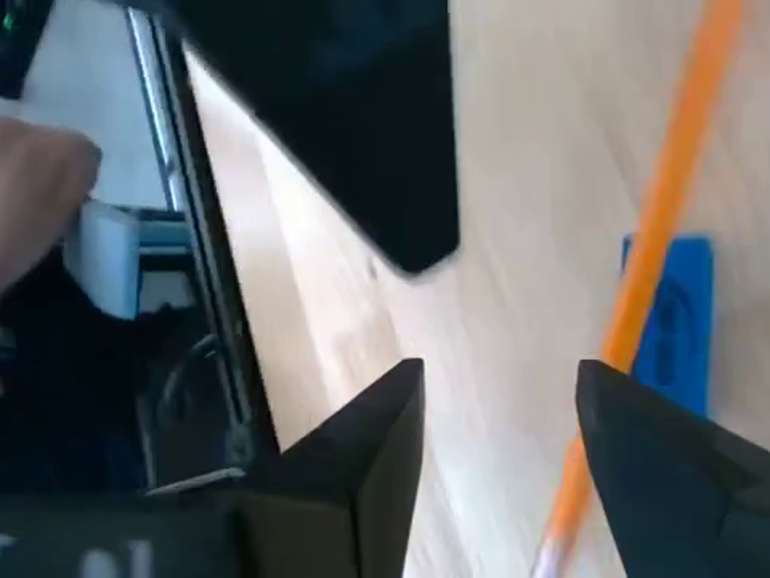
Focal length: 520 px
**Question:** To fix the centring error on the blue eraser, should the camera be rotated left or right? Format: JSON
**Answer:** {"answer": "right"}

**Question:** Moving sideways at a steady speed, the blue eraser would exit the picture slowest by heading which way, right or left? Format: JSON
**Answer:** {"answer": "left"}

